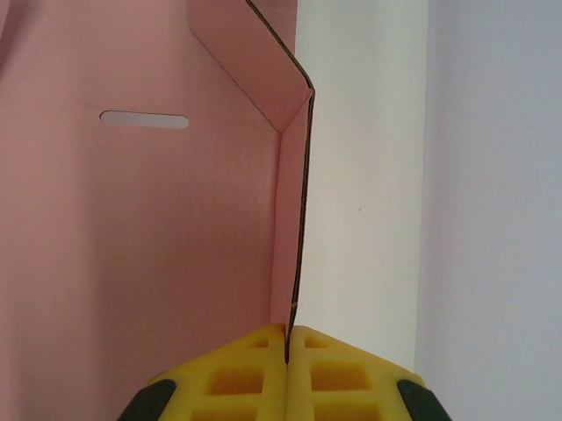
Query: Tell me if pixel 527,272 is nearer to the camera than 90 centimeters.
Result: yes
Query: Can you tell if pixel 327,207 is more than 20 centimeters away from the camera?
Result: yes
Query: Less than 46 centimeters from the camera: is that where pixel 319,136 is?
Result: yes
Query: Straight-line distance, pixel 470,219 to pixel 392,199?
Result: 15.6 centimeters
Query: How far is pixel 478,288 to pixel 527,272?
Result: 6.3 centimeters
